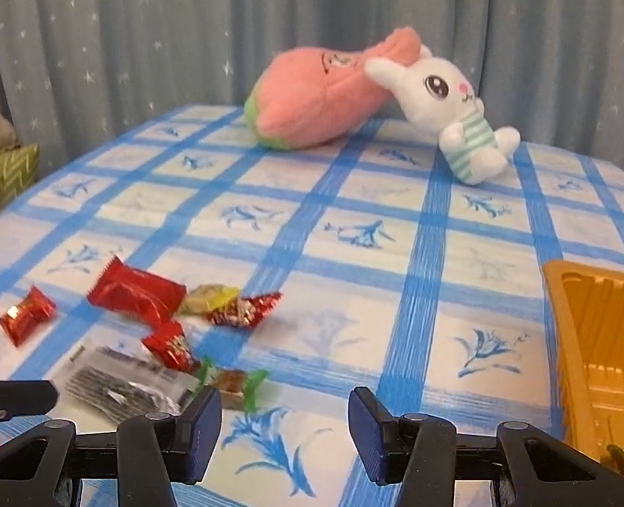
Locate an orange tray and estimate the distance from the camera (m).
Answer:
[591,329], 0.262 m

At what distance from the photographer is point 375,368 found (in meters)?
0.275

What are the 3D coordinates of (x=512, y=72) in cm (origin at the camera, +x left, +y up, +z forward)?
(-31.8, 28.9, 63.4)

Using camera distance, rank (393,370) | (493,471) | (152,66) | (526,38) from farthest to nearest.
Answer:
(152,66), (526,38), (393,370), (493,471)

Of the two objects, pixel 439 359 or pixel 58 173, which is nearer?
pixel 439 359

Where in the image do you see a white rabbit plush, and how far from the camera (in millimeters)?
[457, 116], 463 millimeters

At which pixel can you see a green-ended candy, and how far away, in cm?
[234, 381], 24.9 cm

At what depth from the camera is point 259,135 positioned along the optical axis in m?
0.554

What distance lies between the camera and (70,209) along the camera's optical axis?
0.448 meters

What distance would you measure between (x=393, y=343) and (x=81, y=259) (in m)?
0.276

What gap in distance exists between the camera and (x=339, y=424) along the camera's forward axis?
0.239 meters

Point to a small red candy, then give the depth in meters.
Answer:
(28, 314), 0.289 meters

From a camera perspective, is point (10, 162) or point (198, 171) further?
point (10, 162)

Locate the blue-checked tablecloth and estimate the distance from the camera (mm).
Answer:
[408,256], 374 mm

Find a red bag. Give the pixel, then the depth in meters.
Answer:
(137,293), 0.293 meters

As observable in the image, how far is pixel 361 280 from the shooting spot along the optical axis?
1.141 feet

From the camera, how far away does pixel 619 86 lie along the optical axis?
600 millimetres

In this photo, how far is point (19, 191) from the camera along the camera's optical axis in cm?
83.5

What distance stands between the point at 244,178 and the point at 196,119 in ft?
0.901

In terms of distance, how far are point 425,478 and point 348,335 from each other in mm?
232

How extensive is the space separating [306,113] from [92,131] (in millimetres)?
665

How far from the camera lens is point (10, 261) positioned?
36.7cm

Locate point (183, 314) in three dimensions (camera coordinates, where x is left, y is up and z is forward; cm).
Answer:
(9.1, -4.3, 31.4)
